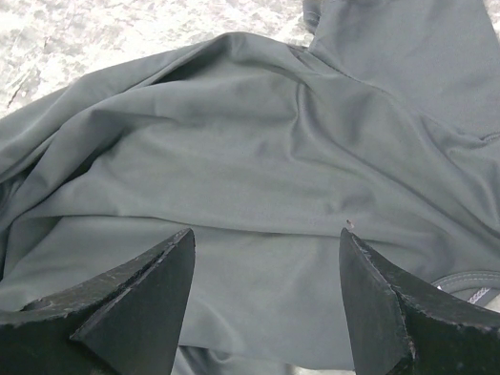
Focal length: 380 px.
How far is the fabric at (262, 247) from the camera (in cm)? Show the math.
Physical size ≈ 28.0 cm
Opposite edges: (182, 49), (311, 367)
Size in pixels = √((311 - 182)² + (367 - 49)²) = 343 px
Depth = focal length × physical size / size in pixels = 380 × 28.0 / 343 = 31.0 cm
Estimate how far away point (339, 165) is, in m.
0.289
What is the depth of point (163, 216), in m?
0.283
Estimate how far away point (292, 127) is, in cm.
29.9
